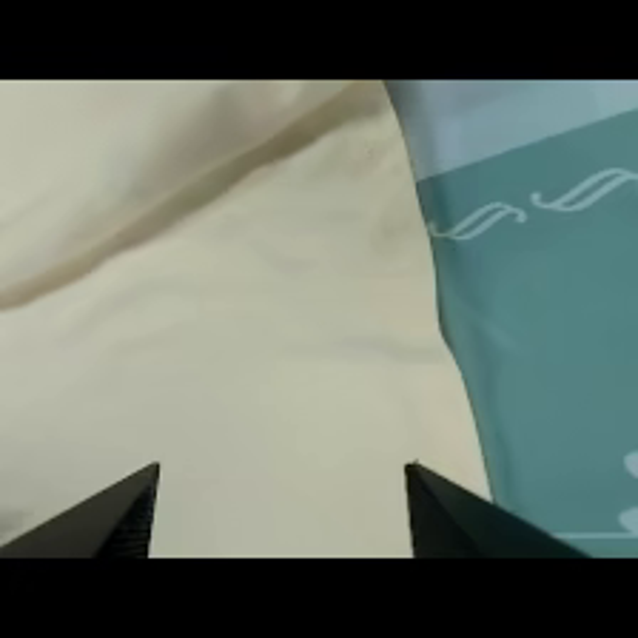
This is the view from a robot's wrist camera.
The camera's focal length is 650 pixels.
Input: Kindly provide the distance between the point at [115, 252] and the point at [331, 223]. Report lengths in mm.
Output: 121 millimetres
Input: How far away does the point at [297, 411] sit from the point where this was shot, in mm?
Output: 292 millimetres
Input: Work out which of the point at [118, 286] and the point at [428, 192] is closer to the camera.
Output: the point at [428, 192]
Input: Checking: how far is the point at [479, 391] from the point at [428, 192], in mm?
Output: 76 millimetres
